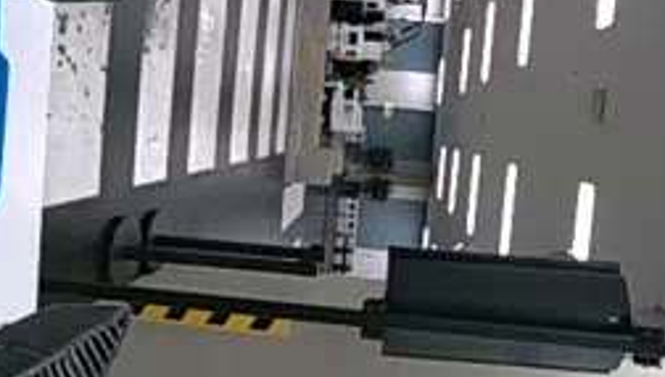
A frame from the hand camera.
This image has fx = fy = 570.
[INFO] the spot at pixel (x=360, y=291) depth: 2932 mm
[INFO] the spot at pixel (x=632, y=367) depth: 2358 mm
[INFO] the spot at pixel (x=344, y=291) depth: 2911 mm
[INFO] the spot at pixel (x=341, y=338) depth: 2465 mm
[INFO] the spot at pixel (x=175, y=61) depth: 3001 mm
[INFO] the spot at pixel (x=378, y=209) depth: 13740 mm
